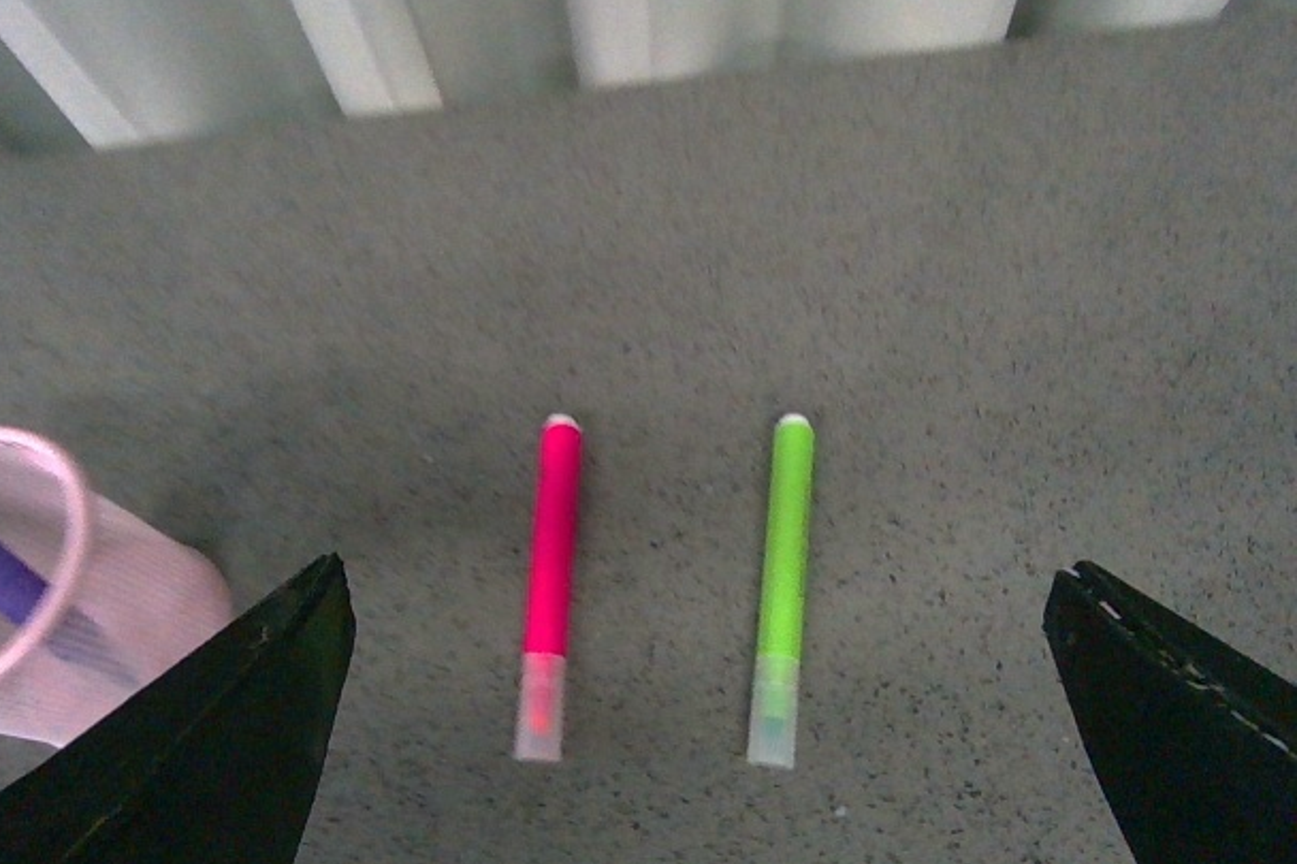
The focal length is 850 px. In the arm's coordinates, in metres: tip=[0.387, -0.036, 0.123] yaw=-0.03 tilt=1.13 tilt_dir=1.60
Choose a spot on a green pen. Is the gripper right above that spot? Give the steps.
Green pen: at (792, 459)
Where the gripper would land: (711, 837)
Offset right in the image ~ 0.039 m
Offset up in the image ~ 0.131 m
Image right, in the arm's axes = (cos(yaw), sin(yaw)) = (cos(-0.03), sin(-0.03)) = (1.000, -0.030)
Image up, in the arm's axes = (-sin(yaw), cos(yaw)) = (0.030, 1.000)
Move = offset right * image right + offset up * image up = 0.039 * (1.000, -0.030) + 0.131 * (0.030, 1.000) = (0.043, 0.130) m
New position = tip + move = (0.387, -0.036) + (0.043, 0.130) = (0.430, 0.094) m
Length of the move = sqrt(0.043**2 + 0.130**2) = 0.137 m
Lined up (within 0.02 m)? 0.137 >= 0.02, so no
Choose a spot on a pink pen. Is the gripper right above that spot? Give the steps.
Pink pen: at (559, 446)
Where the gripper would land: (711, 837)
Offset right in the image ~ -0.054 m
Offset up in the image ~ 0.142 m
Image right, in the arm's axes = (cos(yaw), sin(yaw)) = (cos(-0.03), sin(-0.03)) = (1.000, -0.030)
Image up, in the arm's axes = (-sin(yaw), cos(yaw)) = (0.030, 1.000)
Move = offset right * image right + offset up * image up = -0.054 * (1.000, -0.030) + 0.142 * (0.030, 1.000) = (-0.050, 0.144) m
New position = tip + move = (0.387, -0.036) + (-0.050, 0.144) = (0.337, 0.108) m
Length of the move = sqrt((-0.050)**2 + 0.144**2) = 0.152 m
Lined up (within 0.02 m)? 0.152 >= 0.02, so no
